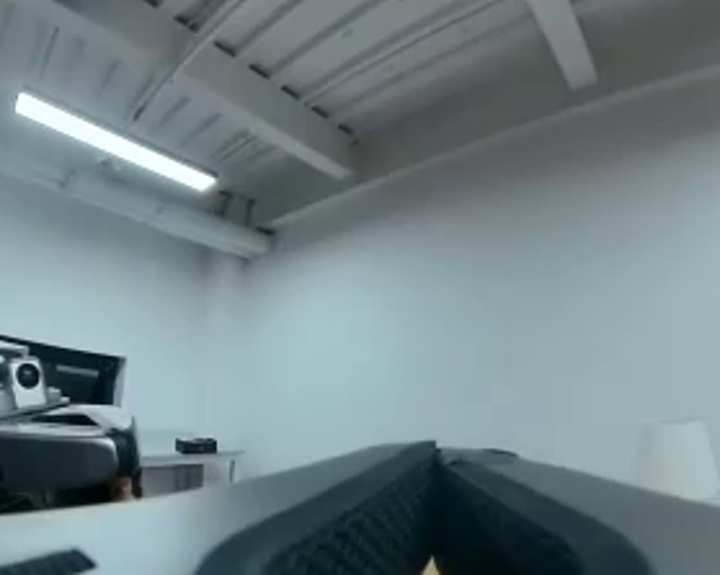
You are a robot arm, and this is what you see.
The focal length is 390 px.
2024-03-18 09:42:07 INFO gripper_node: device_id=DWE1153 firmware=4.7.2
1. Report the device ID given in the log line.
The device ID is DWE1153.
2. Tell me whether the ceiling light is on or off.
The ceiling light is on.
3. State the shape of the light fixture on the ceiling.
Long, straight bar
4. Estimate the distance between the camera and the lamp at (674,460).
0.63 m.
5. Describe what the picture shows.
A low, upward-tilted view of a room with pale walls, an exposed beamed ceiling with a lit light fixture, some equipment and a dark screen at the left, and dark gripper fingers at the bottom.
